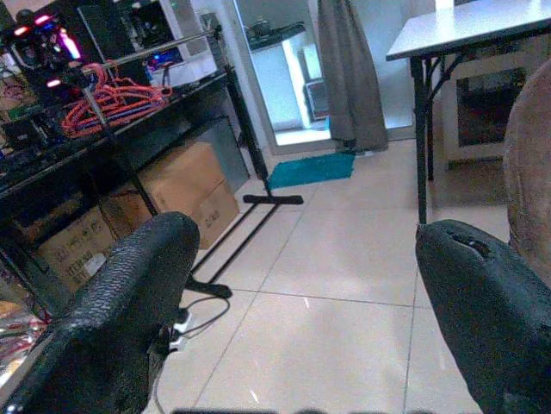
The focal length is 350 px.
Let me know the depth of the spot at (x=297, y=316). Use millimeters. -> 1159 millimeters
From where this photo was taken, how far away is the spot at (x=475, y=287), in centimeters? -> 7.2 centimeters
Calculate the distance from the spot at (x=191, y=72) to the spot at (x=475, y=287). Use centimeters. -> 163.5 centimeters
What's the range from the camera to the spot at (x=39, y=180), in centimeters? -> 98.5 centimeters
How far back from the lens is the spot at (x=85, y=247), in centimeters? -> 139.6 centimeters
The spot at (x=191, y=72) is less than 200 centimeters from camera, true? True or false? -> true
